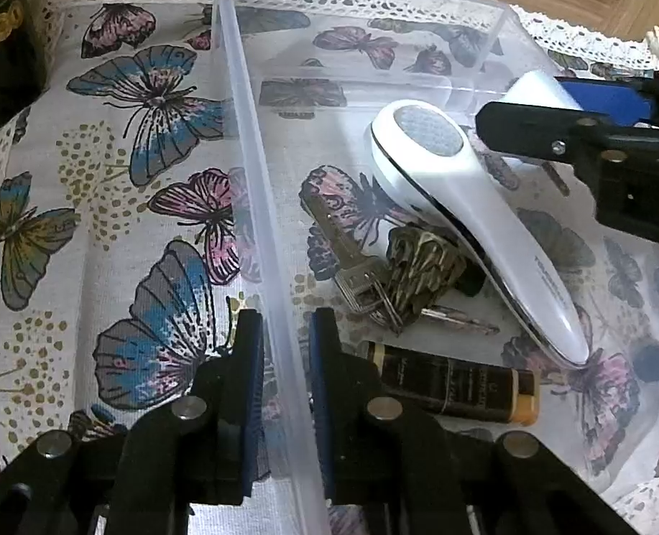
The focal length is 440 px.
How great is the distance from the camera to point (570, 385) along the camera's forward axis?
0.184m

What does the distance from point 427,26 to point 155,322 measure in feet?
0.620

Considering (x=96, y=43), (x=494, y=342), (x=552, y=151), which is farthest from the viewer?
(x=96, y=43)

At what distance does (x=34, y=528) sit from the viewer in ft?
0.148

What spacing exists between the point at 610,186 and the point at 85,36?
27.6 cm

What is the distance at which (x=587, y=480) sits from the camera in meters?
0.162

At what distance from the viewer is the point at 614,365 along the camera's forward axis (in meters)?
0.192

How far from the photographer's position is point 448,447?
72 millimetres

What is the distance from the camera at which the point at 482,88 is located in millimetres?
236

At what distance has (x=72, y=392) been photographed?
13.5 centimetres

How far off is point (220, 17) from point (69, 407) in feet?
0.507

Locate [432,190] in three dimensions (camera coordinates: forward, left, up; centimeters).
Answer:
(17.9, -4.3, 3.1)

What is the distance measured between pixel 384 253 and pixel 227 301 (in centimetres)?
7.1

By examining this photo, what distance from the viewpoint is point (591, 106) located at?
0.154 metres

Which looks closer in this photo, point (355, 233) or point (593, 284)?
point (355, 233)

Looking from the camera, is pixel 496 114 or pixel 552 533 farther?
pixel 496 114

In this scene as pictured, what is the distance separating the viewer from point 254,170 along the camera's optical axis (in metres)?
0.111

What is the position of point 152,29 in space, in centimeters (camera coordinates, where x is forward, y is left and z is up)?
(22.1, 10.5, 14.1)

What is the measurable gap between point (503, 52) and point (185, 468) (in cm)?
24.1

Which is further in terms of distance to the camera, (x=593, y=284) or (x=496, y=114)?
(x=593, y=284)

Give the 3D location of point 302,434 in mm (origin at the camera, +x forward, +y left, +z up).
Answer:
(82, 5, -33)

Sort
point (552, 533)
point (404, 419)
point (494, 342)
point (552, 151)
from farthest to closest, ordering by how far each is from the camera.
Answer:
point (494, 342) > point (552, 151) > point (404, 419) > point (552, 533)

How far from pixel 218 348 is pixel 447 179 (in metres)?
0.114
